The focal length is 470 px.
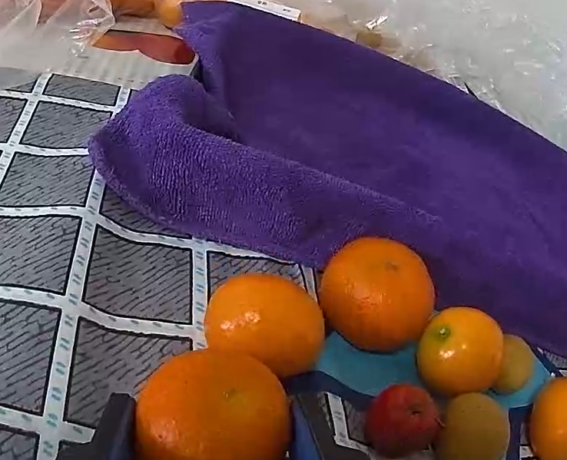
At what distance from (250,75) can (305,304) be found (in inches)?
7.32

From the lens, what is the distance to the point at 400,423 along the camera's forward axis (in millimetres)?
128

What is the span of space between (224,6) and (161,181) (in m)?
0.189

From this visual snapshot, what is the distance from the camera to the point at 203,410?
9.5 cm

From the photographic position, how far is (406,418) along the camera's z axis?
0.128 meters

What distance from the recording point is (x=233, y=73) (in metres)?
0.257

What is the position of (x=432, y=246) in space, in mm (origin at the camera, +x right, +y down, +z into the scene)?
(57, 5, 174)

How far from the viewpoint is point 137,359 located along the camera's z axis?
128 millimetres

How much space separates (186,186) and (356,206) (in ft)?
0.198

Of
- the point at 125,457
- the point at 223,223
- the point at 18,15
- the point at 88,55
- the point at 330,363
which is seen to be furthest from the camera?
the point at 88,55

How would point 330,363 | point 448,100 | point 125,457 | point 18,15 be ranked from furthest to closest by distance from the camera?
point 448,100
point 18,15
point 330,363
point 125,457

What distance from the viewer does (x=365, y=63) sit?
1.063ft

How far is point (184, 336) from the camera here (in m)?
0.140

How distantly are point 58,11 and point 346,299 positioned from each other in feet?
0.721

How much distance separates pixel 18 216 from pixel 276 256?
0.097 meters

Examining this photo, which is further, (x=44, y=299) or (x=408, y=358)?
(x=408, y=358)

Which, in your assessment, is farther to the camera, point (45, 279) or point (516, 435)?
point (516, 435)

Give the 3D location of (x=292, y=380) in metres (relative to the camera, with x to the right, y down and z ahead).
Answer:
(0.003, 0.046, 0.140)

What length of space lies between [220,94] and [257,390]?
0.480 ft

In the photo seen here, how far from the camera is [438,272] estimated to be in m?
0.179

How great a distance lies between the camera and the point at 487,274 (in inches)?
7.09

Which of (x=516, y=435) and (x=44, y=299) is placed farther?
(x=516, y=435)

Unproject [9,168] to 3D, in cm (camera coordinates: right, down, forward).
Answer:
(-10.7, -2.7, 16.4)
